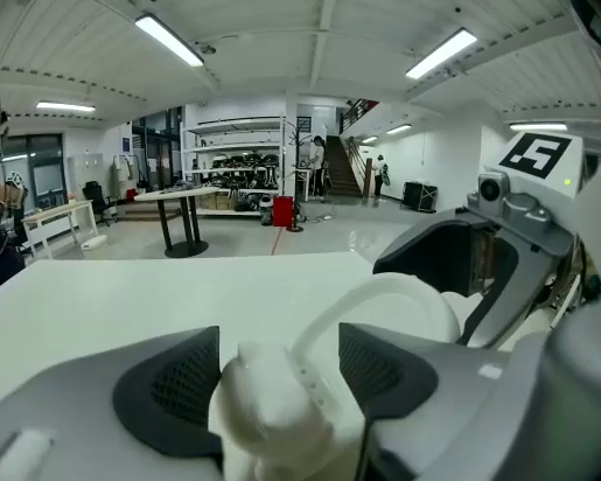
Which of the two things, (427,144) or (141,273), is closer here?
(141,273)

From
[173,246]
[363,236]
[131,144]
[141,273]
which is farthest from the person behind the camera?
[131,144]

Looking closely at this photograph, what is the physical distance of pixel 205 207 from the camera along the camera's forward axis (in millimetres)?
3447

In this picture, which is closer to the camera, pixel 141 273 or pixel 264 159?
pixel 141 273

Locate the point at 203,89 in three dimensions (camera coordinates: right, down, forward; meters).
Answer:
(-1.988, -3.283, 2.750)

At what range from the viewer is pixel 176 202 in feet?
13.81

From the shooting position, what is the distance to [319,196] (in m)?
4.66

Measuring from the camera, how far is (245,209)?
345.1cm

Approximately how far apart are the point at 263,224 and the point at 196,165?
1999 mm

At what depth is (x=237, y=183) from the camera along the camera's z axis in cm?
317.6

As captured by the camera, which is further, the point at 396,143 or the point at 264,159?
the point at 396,143

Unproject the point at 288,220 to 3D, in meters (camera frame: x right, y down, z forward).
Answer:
(-0.210, -0.374, 3.179)

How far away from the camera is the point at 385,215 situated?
4152 millimetres

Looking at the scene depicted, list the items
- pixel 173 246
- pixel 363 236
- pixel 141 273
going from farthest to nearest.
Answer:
pixel 363 236
pixel 173 246
pixel 141 273

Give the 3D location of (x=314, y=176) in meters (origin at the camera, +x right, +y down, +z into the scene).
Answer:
(0.356, -1.558, 4.183)

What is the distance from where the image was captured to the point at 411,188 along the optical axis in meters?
4.45

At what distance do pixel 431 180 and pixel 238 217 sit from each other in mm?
5161

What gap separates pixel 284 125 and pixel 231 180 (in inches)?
57.30

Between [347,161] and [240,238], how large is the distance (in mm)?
4639

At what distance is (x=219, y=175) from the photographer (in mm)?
3194

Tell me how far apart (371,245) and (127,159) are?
7.21 metres

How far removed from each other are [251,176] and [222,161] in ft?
2.14

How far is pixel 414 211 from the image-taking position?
4522mm
